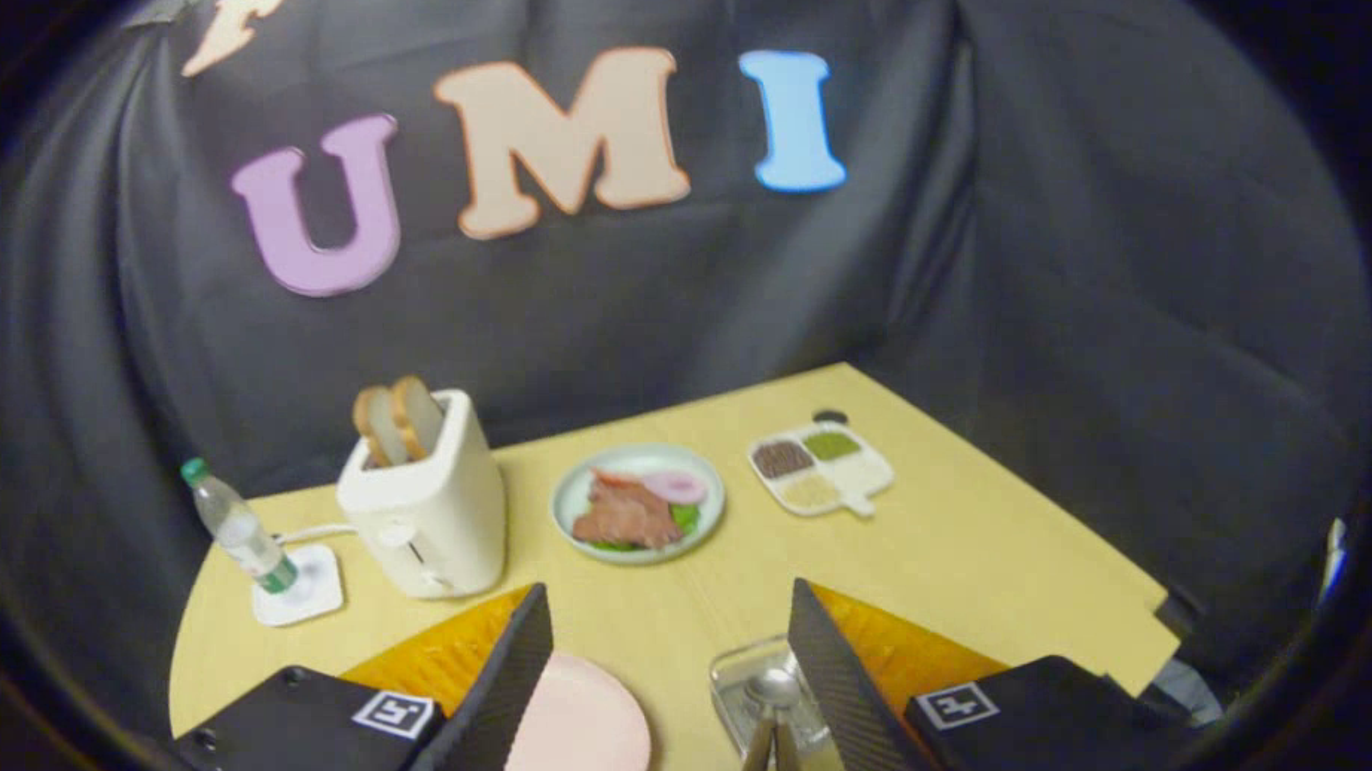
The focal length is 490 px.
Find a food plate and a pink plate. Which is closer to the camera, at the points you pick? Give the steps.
Food plate: at (639, 503), depth ≈ 51.8 cm
Pink plate: at (579, 744), depth ≈ 28.6 cm
Comparison: 28.6 < 51.8
Answer: pink plate
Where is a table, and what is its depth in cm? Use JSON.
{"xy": [996, 546], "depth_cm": 44.5}
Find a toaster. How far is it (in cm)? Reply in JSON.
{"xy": [432, 502], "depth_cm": 36.9}
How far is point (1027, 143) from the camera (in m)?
0.58
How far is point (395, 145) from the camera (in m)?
0.52
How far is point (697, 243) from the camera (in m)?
0.75
